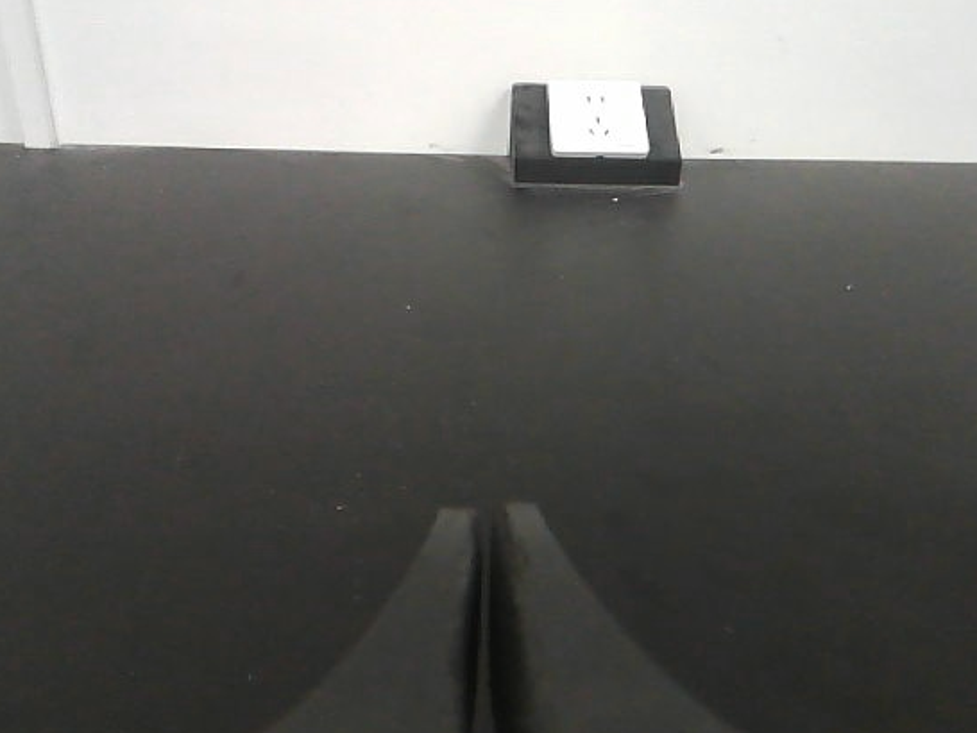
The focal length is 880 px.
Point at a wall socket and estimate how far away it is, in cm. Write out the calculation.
Pixel: (596, 115)
Opposite edges: (550, 119), (645, 119)
Apparent size = 645 - 550 = 95 px
True size ~ 8.4 cm
Distance = focal length * true size / apparent size = 880 * 8.4 / 95 = 77.8 cm
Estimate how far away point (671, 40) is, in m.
0.800
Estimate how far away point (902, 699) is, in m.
0.289
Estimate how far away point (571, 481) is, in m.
0.387
